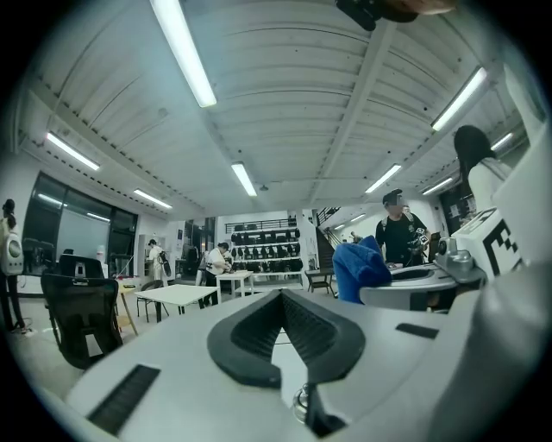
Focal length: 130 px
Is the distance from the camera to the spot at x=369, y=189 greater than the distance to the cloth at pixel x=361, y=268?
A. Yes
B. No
A. Yes

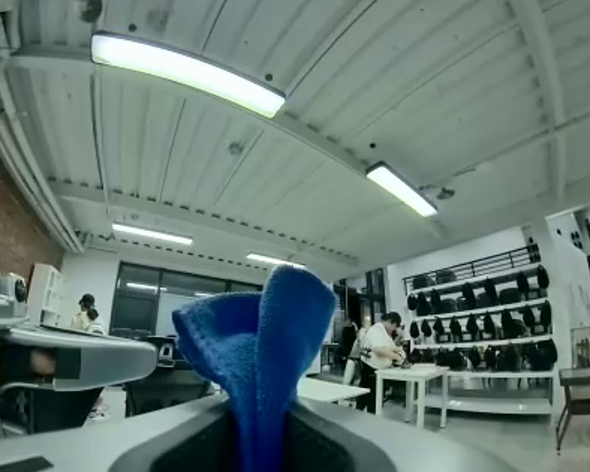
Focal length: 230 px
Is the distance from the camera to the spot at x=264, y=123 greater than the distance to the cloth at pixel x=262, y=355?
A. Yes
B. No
A. Yes

